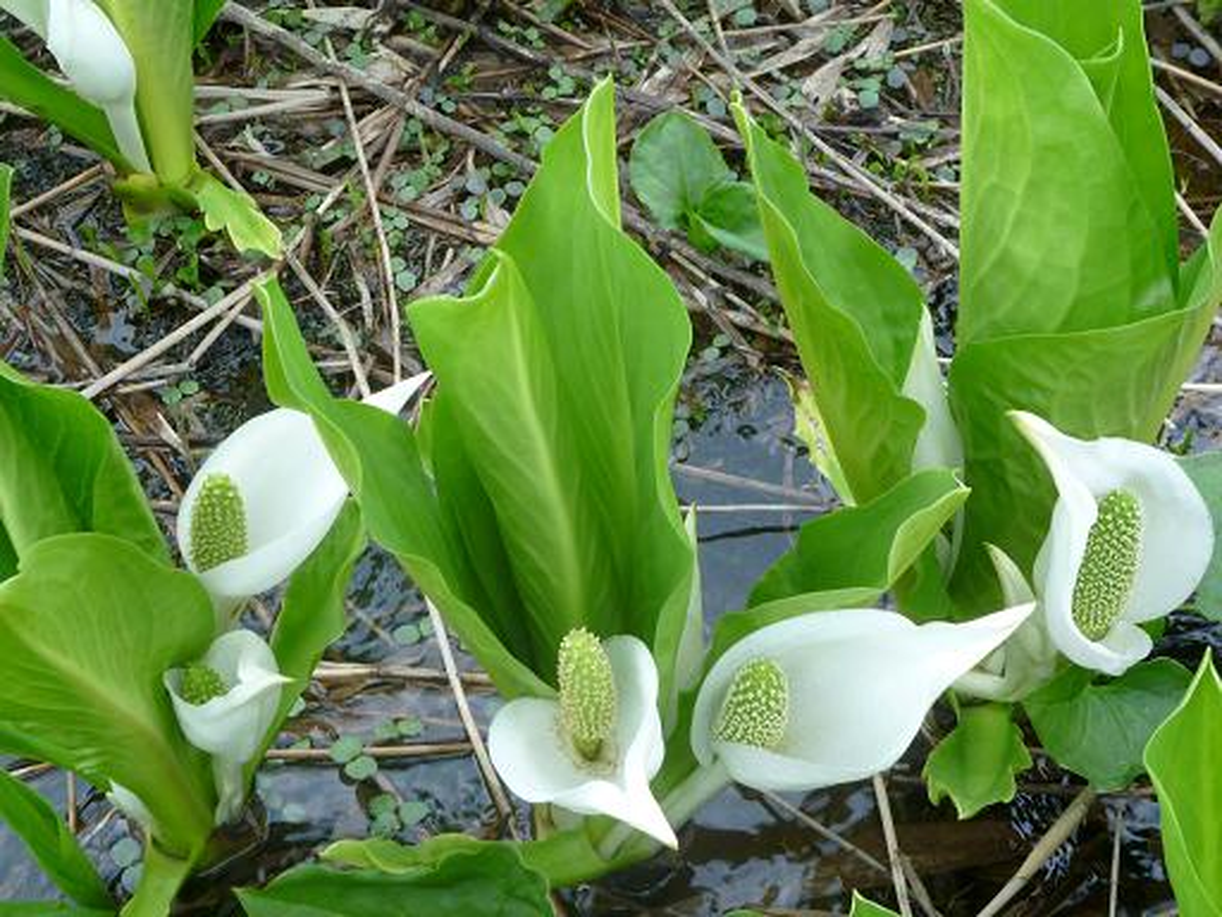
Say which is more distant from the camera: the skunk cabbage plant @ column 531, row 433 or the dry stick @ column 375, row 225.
dry stick

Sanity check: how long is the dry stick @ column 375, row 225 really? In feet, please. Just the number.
0.8

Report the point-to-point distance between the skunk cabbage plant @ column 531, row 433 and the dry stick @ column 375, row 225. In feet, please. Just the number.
2.3

